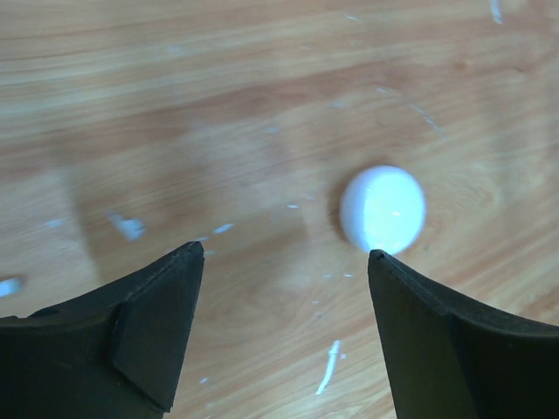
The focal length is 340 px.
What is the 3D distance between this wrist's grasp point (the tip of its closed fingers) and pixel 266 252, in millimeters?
29

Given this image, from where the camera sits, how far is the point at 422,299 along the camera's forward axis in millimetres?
89

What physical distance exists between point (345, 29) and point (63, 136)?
0.14 metres

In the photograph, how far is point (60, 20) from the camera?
0.13 meters

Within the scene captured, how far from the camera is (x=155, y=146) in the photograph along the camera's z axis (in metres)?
0.15

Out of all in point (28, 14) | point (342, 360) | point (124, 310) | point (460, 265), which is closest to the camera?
point (124, 310)

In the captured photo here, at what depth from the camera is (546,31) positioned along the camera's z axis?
23.6 cm

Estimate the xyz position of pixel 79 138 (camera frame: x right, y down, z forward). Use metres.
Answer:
(-0.084, -0.031, 0.139)

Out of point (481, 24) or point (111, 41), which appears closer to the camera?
point (111, 41)

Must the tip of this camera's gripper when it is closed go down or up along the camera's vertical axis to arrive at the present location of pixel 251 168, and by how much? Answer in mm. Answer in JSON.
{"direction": "up", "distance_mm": 40}

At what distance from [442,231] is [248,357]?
144mm

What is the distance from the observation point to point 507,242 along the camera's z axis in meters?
0.25

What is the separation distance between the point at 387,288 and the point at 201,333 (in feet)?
0.32

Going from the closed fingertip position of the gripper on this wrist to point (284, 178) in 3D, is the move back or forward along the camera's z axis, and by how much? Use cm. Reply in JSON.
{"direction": "forward", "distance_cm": 2.6}

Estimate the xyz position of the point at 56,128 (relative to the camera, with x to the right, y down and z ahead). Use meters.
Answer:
(-0.092, -0.034, 0.135)

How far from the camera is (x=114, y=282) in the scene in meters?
0.10

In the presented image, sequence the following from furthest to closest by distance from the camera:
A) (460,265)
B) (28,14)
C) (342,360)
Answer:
(460,265) → (342,360) → (28,14)

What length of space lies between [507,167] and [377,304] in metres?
0.17

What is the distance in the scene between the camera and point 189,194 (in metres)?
0.16

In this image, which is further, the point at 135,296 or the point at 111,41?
the point at 111,41

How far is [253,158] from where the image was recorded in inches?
6.61

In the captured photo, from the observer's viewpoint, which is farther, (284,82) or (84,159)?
(284,82)

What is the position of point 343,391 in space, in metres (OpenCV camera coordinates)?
(0.036, 0.110, 0.207)

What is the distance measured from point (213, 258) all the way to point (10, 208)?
0.276 feet

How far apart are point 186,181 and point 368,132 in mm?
103

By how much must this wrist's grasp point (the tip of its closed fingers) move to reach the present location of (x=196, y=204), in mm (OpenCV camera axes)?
(-41, -22, 11)

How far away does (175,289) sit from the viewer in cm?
11.7
